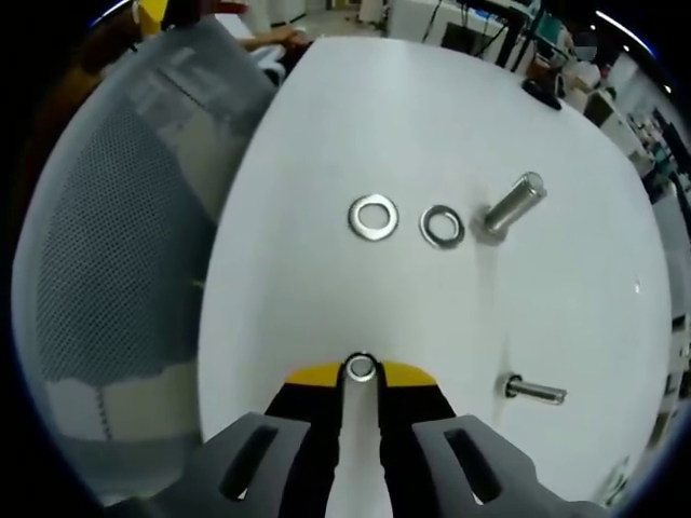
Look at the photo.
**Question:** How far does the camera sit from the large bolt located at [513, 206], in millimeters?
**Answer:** About 114 mm.

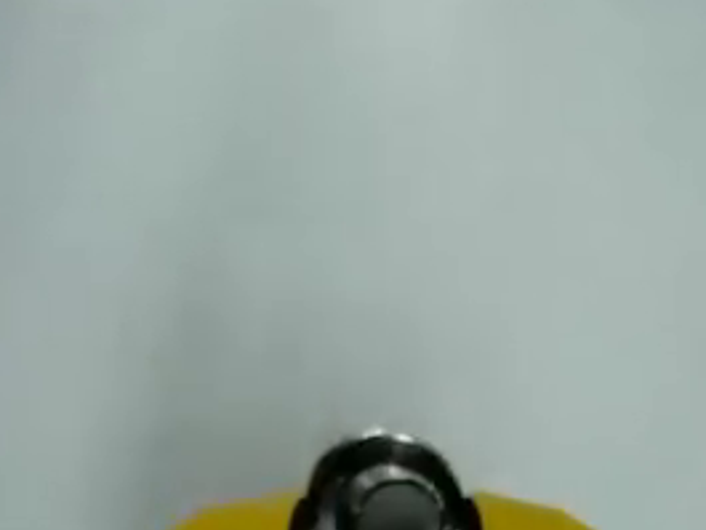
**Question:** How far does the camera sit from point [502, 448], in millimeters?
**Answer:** About 164 mm.

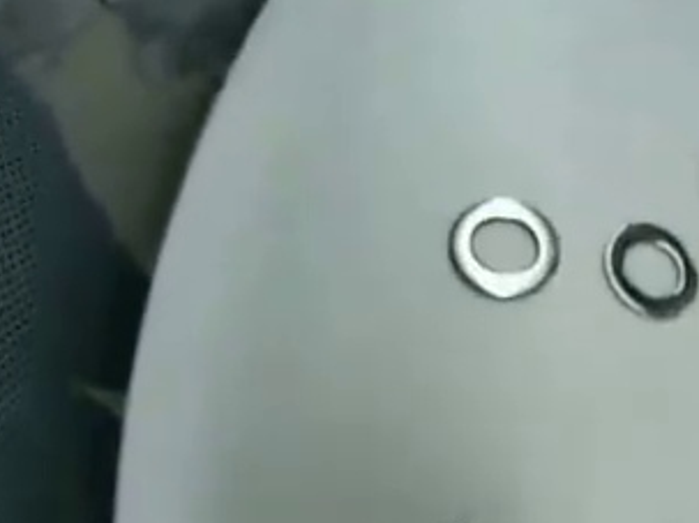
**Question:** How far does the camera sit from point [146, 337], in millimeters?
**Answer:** About 155 mm.

